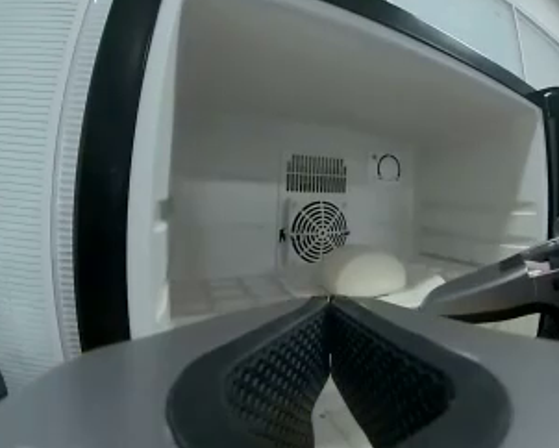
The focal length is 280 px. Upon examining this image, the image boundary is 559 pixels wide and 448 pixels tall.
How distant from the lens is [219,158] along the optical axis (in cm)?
30.3

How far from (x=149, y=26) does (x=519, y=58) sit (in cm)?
203.1

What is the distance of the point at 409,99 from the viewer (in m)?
0.216

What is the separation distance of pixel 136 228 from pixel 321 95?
192 millimetres

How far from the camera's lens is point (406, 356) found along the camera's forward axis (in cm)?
7.2

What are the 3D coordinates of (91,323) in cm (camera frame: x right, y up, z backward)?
(-7.4, -4.1, -10.4)

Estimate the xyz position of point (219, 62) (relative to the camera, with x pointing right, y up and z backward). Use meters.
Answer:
(-0.044, 0.106, -0.167)

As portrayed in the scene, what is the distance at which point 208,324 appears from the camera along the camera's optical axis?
95 millimetres

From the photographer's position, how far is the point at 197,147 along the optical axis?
29.2 cm

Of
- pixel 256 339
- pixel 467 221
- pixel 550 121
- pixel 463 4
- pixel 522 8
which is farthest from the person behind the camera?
pixel 522 8

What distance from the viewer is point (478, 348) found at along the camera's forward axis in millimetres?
65

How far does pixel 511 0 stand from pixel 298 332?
7.563 feet

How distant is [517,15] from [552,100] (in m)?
1.955

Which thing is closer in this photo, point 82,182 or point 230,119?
point 82,182

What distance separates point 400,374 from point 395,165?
0.363 meters

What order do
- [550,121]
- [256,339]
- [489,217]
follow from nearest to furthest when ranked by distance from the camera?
[256,339] < [550,121] < [489,217]

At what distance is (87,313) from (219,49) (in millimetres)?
153

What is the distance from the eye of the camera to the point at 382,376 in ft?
0.271

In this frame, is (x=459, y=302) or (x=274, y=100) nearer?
(x=459, y=302)

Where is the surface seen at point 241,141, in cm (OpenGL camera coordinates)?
(-4.5, 9.2, -30.7)

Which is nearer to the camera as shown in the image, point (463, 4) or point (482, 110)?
point (482, 110)

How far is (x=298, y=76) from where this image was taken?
0.622ft

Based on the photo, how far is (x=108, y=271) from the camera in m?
0.103
